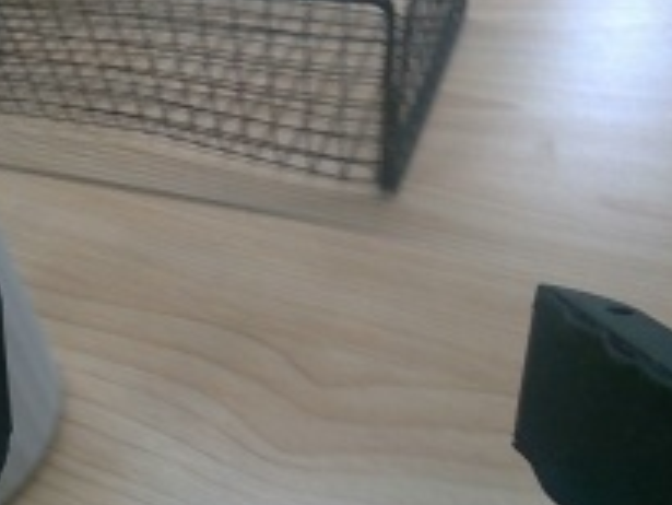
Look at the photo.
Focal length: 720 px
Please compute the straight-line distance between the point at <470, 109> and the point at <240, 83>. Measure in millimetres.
Around 105 mm
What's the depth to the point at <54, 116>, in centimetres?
Around 32.9 cm
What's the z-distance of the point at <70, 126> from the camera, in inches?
Around 12.7 in
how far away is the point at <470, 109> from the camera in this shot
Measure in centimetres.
Around 32.2 cm
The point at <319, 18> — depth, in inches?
Around 15.1 in
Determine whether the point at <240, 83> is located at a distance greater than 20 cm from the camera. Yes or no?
Yes
